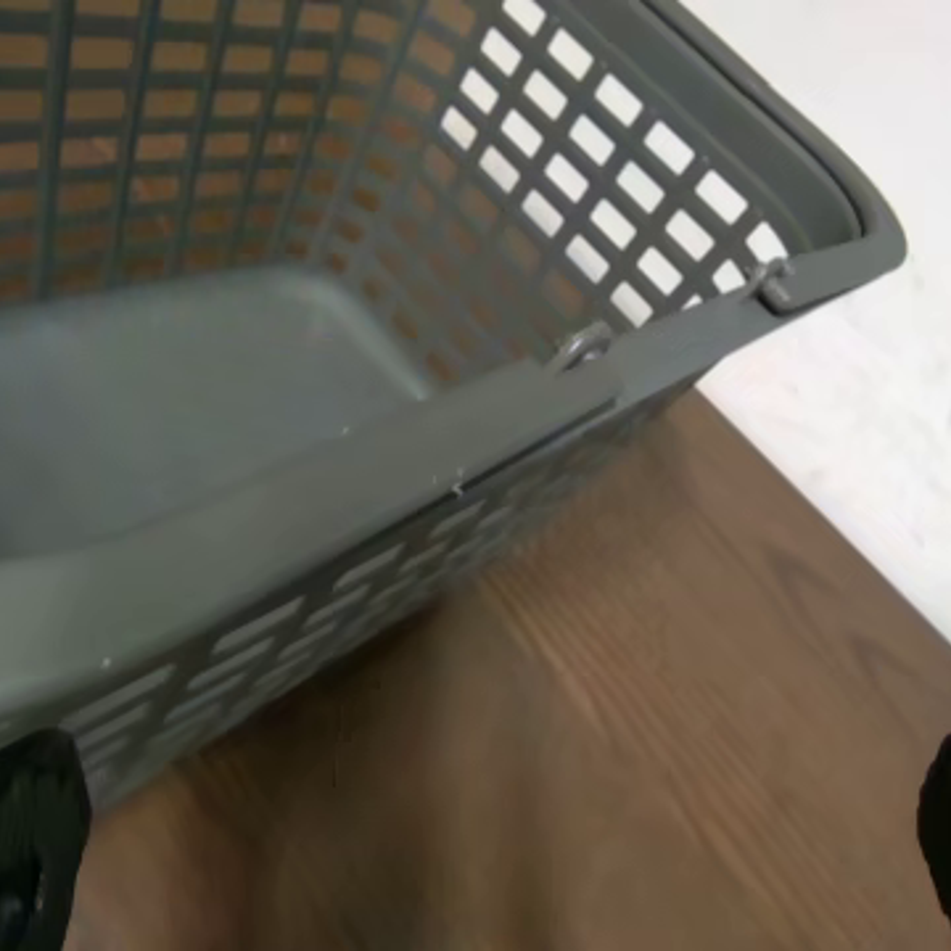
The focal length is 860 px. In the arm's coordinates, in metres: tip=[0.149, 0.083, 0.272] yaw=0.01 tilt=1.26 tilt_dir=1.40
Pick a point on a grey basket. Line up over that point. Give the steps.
Grey basket: pixel (64, 511)
Going straight down, the gripper lands: below the image
Offset right in the image ≈ -0.078 m
Offset up in the image ≈ 0.204 m
Image right, in the arm's axes = (cos(yaw), sin(yaw)) = (cos(0.01), sin(0.01)) = (1.000, 0.010)
Image up, in the arm's axes = (-sin(yaw), cos(yaw)) = (-0.010, 1.000)
Move = offset right × image right + offset up × image up = -0.078 × (1.000, 0.010) + 0.204 × (-0.010, 1.000) = (-0.080, 0.203) m
New position = tip + move = (0.149, 0.083) + (-0.080, 0.203) = (0.069, 0.286) m
Distance to move = √((-0.080)² + 0.203²) = 0.218 m
Lined up to begin with (within 0.02 m)? 0.218 ≥ 0.02, so no
